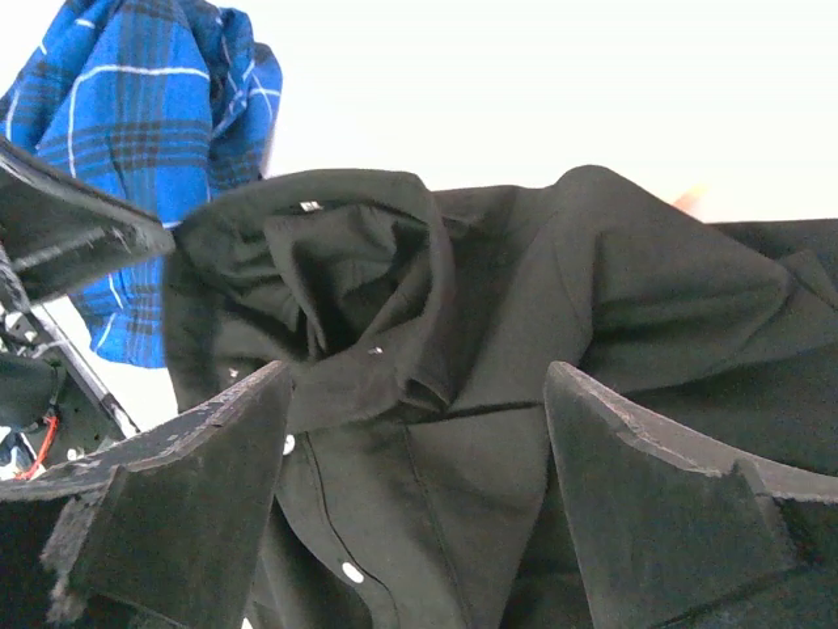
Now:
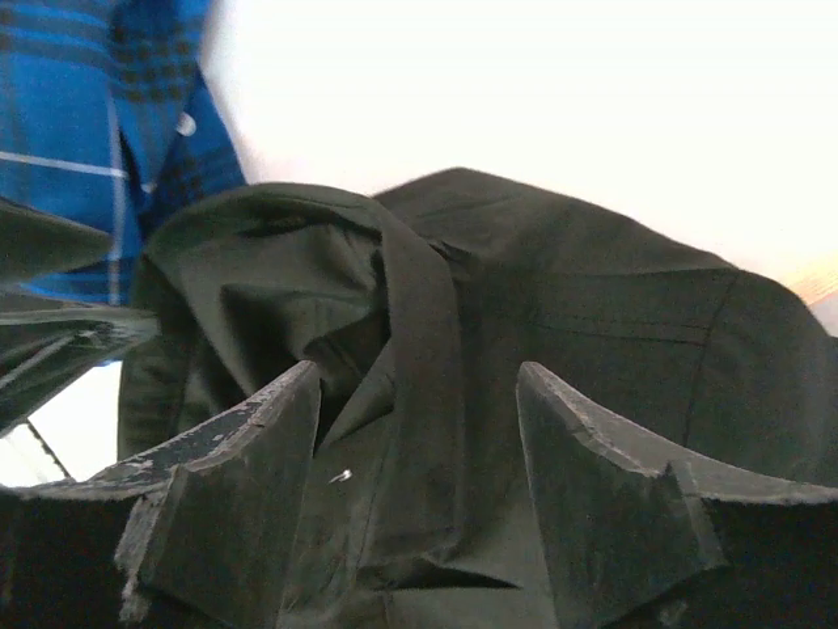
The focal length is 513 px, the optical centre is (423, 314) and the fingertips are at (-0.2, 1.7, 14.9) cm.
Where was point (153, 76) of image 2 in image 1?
[234, 175]
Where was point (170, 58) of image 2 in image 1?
[244, 163]
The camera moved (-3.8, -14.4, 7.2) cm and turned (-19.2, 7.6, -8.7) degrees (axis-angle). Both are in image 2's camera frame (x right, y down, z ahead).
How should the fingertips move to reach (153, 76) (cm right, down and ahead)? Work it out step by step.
Same point in image 1: (234, 175)
Lens distortion: small
With the camera's turn undone = (234, 175) rotated by (19.2, -7.6, 8.7) degrees = (152, -97)
Disparity in y = -97 - 76 = -173 px
Pixels from centre = -97 - 314 = -411 px
Depth = (focal length × move down - pixels from centre × move ahead) / disparity = (513 × (-14.4) - (-411) × 7.2) / (-173) = (-7387.2 - (-2959.2)) / (-173) = -4428 / (-173) = 25.6 cm
Right of the camera ≈ -13.6 cm
Down from the camera ≈ -12.0 cm
Offset = (right, down, depth) - fingertips = (-13.6, -12.0, 25.6) - (-0.2, 1.7, 14.9) = (-13.4, -13.7, 10.7) cm
Is that point where the fingertips would close? no
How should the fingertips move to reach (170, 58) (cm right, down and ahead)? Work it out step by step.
Same point in image 1: (244, 163)
Lens distortion: small
With the camera's turn undone = (244, 163) rotated by (19.2, -7.6, 8.7) degrees = (165, -112)
Disparity in y = -112 - 58 = -170 px
Pixels from centre = -112 - 314 = -426 px
Depth = (focal length × move down - pixels from centre × move ahead) / disparity = (513 × (-14.4) - (-426) × 7.2) / (-170) = (-7387.2 - (-3067.2)) / (-170) = -4320 / (-170) = 25.4 cm
Right of the camera ≈ -12.7 cm
Down from the camera ≈ -12.8 cm
Offset = (right, down, depth) - fingertips = (-12.7, -12.8, 25.4) - (-0.2, 1.7, 14.9) = (-12.5, -14.5, 10.5) cm
Is that point where the fingertips would close? no
